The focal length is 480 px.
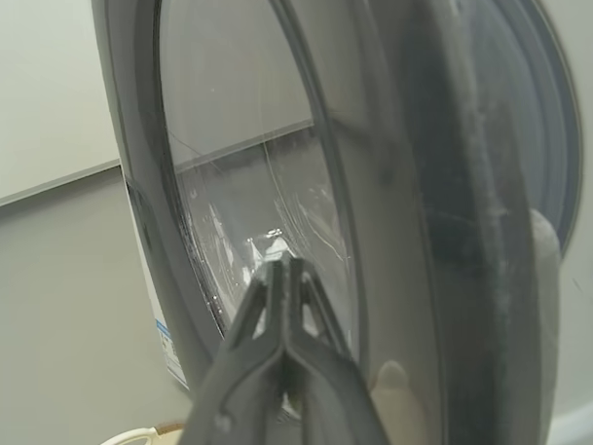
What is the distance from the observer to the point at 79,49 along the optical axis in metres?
1.167

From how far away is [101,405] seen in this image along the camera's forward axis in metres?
0.761

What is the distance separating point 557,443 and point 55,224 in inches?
48.63

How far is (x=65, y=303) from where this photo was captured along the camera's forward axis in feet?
3.203

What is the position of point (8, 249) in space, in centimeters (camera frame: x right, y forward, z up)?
(-69.1, 114.5, -6.4)

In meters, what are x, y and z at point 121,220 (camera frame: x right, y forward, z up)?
(-0.460, 1.263, 0.007)

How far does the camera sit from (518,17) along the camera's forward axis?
0.764 feet

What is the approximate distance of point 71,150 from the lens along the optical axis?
1.263 meters

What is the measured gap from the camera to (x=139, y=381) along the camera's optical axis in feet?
2.638

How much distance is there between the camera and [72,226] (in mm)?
1237

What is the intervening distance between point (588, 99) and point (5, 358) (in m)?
0.943

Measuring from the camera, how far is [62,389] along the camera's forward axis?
78.8cm

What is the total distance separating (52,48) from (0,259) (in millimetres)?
512

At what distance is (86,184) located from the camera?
1.458 metres

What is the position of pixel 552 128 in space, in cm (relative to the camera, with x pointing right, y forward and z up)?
(12.9, 24.3, 4.8)
